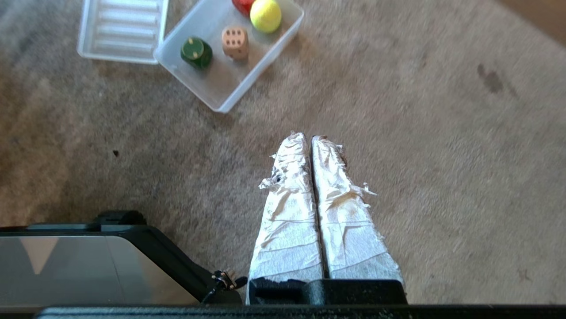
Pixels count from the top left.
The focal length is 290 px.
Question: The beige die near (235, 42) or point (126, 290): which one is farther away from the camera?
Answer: the beige die near (235, 42)

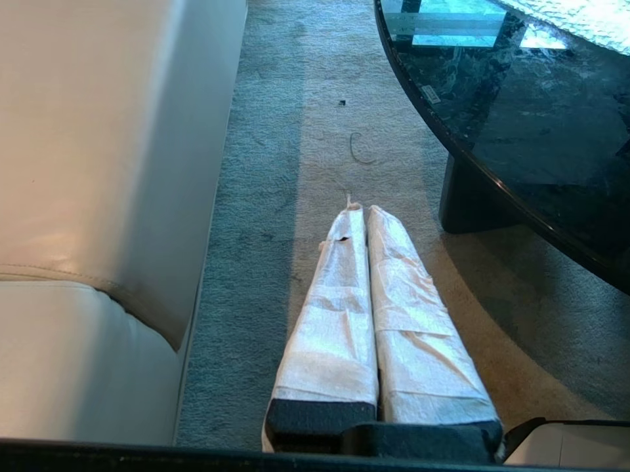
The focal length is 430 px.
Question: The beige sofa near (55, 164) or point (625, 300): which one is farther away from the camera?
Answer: point (625, 300)

